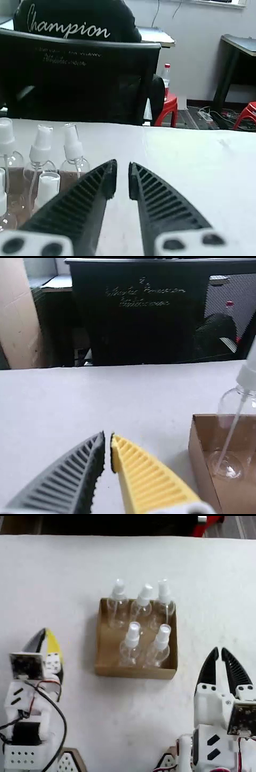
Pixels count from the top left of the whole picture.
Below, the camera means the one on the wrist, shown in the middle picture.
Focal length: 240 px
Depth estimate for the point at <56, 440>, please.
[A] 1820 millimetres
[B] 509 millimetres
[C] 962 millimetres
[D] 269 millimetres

D

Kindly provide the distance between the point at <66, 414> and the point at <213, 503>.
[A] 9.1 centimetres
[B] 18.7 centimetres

B

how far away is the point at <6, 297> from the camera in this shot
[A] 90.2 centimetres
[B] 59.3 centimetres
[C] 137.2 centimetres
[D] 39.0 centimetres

B

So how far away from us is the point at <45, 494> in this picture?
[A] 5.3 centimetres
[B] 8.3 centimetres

B

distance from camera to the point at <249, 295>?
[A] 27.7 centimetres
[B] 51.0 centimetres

B

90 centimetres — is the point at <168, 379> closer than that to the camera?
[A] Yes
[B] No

A

